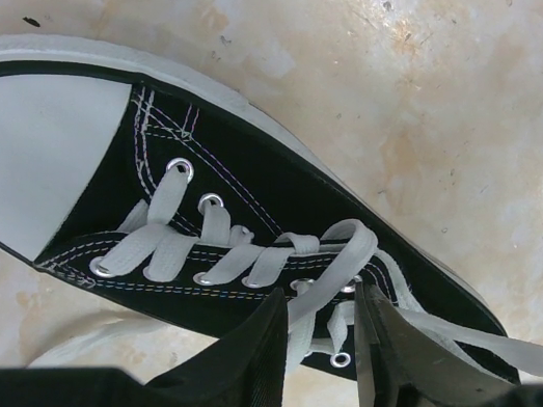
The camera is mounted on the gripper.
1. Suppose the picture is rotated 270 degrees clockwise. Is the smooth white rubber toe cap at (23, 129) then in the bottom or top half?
Bottom
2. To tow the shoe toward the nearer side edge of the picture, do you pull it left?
Yes
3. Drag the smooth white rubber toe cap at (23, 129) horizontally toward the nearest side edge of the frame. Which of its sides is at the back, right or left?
Right
